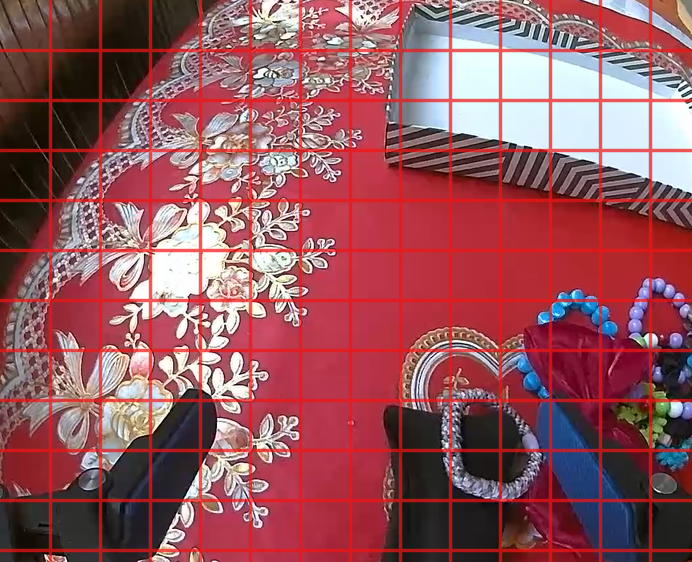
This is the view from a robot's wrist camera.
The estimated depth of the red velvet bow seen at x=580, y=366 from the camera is 17 centimeters.
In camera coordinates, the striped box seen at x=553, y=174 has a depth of 24 centimeters.
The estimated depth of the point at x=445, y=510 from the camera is 14 centimeters.
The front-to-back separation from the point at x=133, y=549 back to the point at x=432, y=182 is 20 centimeters.
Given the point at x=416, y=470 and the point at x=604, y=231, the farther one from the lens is the point at x=604, y=231.
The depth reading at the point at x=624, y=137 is 29 centimeters.
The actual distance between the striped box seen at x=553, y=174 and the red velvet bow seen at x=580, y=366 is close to 13 centimeters.
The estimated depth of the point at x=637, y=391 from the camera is 16 centimeters.
